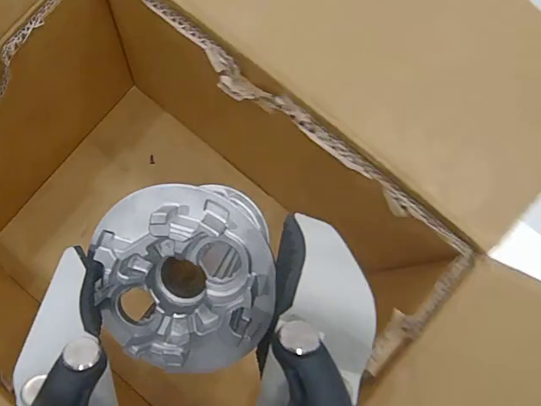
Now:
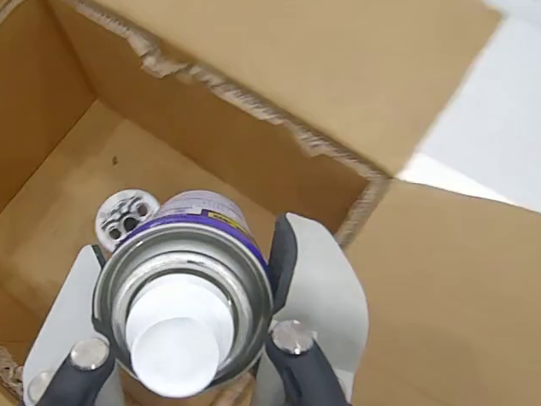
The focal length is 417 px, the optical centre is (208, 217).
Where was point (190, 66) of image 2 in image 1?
[274, 95]
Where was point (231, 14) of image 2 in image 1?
[330, 43]
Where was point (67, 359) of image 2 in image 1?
on the gripper
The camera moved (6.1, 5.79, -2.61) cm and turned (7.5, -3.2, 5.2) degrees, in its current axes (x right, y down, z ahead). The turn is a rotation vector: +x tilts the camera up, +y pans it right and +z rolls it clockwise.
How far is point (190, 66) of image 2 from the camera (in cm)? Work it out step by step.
Match in image 1: (274, 95)
Lens distortion: small
With the camera's turn undone = (274, 95) rotated by (-7.5, 3.2, -5.2) degrees = (287, 145)
Shift in x = 287 − 190 = 97 px
Pixels from centre = 287 − 208 = 79 px
Depth = (focal length × move right − pixels from centre × move ahead) ÷ shift = (417 × 6.1 − 79 × (-2.61)) ÷ 97 = (2543.7 − (-206.19)) ÷ 97 = 2749.89 ÷ 97 = 28.3 cm
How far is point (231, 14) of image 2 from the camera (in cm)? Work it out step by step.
Match in image 1: (330, 43)
Lens distortion: small
With the camera's turn undone = (330, 43) rotated by (-7.5, 3.2, -5.2) degrees = (336, 91)
Shift in x = 336 − 231 = 105 px
Pixels from centre = 336 − 208 = 128 px
Depth = (focal length × move right − pixels from centre × move ahead) ÷ shift = (417 × 6.1 − 128 × (-2.61)) ÷ 105 = (2543.7 − (-334.08)) ÷ 105 = 2877.78 ÷ 105 = 27.4 cm
